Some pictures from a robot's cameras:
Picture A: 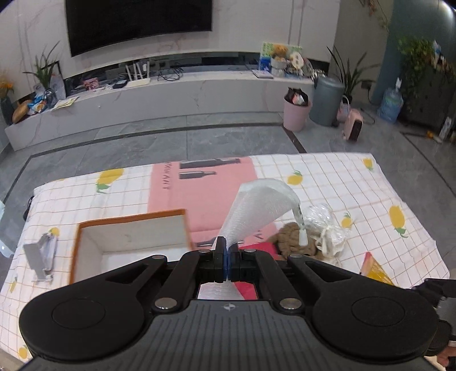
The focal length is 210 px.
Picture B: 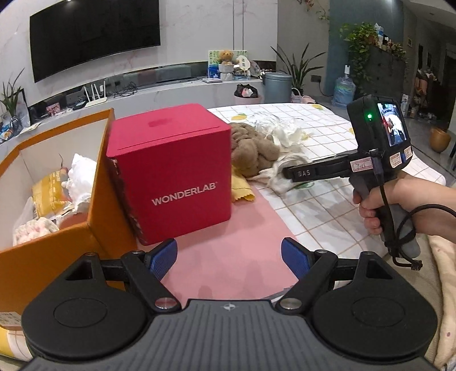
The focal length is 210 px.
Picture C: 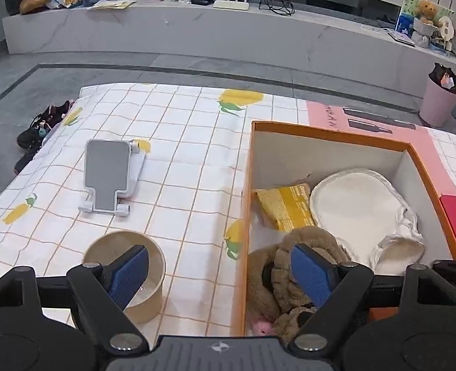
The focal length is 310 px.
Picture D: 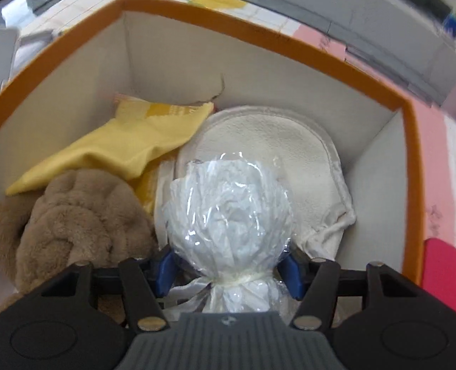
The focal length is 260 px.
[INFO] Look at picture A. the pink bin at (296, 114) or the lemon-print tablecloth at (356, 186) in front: lemon-print tablecloth
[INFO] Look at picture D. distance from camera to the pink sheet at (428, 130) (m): 0.3
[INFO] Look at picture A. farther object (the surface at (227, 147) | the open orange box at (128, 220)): surface at (227, 147)
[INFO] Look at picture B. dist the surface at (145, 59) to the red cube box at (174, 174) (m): 1.9
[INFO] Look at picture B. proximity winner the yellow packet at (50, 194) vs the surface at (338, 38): yellow packet at (50, 194)
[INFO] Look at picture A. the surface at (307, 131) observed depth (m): 1.6
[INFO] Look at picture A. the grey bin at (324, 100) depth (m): 1.5
